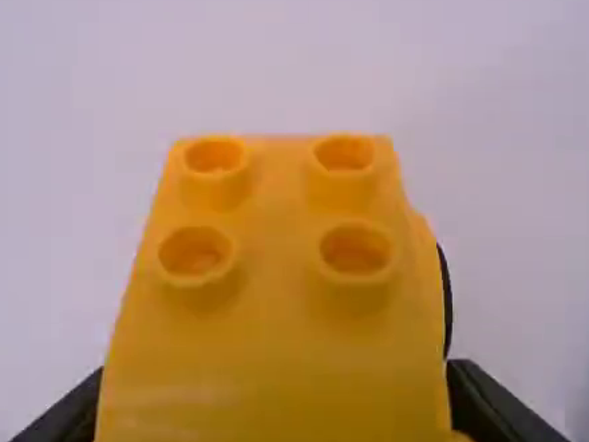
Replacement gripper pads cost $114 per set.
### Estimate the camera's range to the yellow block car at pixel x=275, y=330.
6.3 centimetres

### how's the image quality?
It's soft and a bit blurry, with a slight purple tint on the background.

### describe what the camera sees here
A yellow-orange plastic toy piece with four hollow round studs on top fills the middle of the view. Dark parts show at the lower left and right, with part of a dark rounded edge behind its right side. The background is a plain pale, slightly lilac surface.

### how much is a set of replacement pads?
$114 per set

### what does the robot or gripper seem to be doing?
Probably gripping or handling a toy piece

